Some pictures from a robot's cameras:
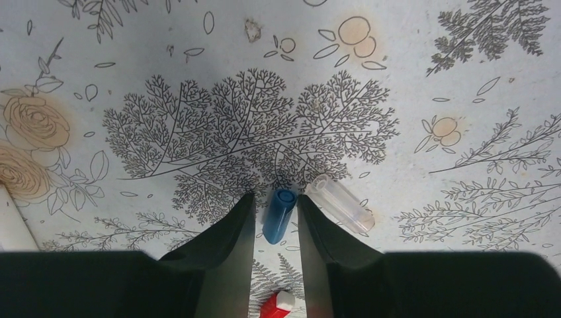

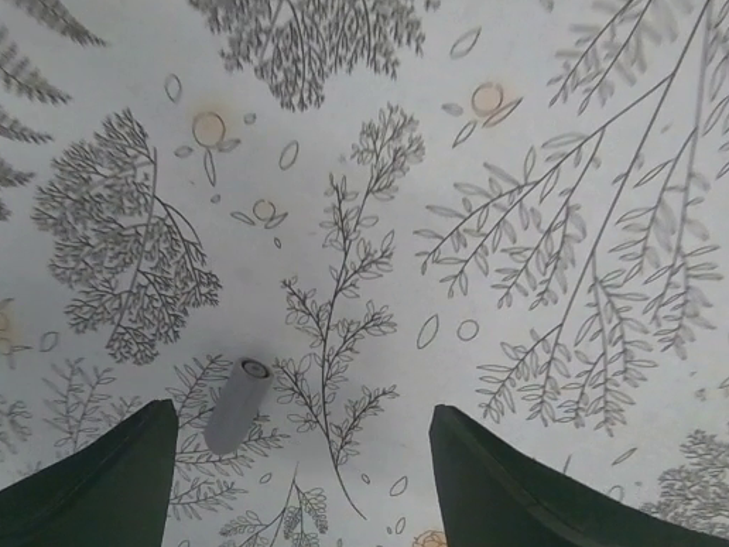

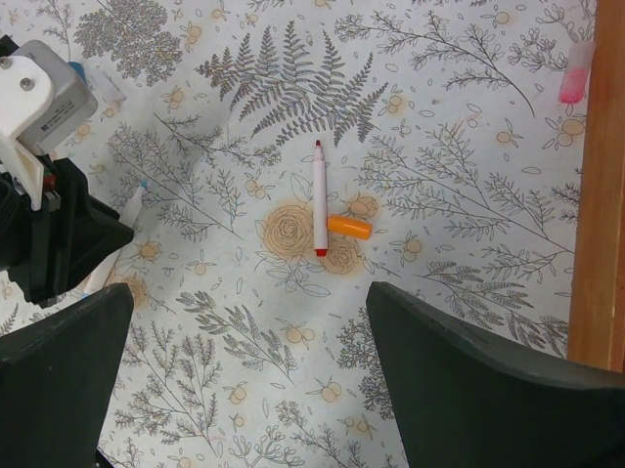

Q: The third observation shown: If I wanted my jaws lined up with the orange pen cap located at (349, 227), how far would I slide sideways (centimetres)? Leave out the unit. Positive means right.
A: +7.1
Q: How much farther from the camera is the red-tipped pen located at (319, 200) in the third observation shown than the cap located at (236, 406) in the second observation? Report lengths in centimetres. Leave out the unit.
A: 12.3
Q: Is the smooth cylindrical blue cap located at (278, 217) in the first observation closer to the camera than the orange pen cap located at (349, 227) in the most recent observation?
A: yes
